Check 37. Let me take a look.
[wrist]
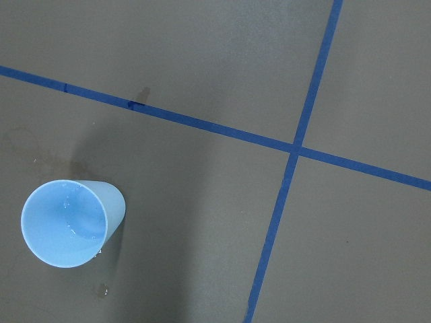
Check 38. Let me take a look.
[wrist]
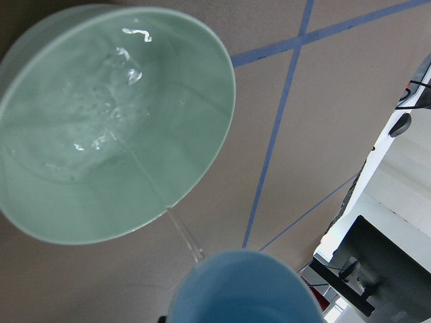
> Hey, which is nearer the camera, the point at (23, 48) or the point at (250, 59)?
point at (23, 48)
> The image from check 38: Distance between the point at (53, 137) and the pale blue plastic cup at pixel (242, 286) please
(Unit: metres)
0.126
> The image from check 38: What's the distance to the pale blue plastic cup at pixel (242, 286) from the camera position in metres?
0.166
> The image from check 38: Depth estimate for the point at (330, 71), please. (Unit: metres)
0.335
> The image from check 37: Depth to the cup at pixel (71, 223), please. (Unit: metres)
0.330
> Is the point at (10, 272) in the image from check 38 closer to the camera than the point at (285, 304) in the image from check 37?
Yes
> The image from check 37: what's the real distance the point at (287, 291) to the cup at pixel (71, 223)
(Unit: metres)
0.249
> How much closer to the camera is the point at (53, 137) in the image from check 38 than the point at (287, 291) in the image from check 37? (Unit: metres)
0.187
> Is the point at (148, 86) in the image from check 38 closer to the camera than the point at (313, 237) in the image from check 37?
Yes
